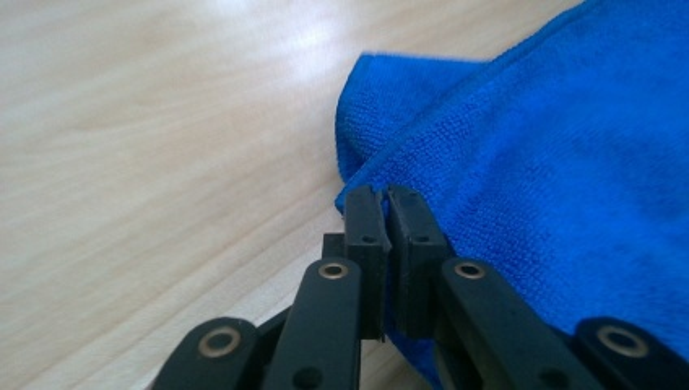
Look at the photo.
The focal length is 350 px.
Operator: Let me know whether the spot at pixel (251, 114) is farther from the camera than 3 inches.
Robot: Yes.
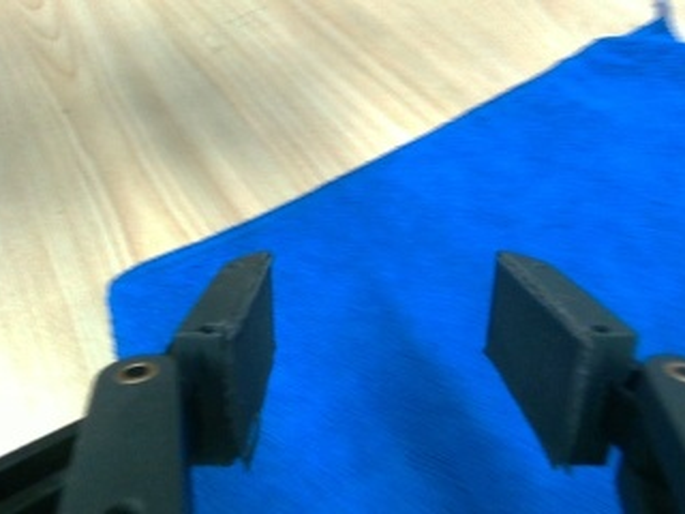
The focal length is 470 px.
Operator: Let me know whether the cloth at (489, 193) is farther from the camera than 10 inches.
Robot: No.
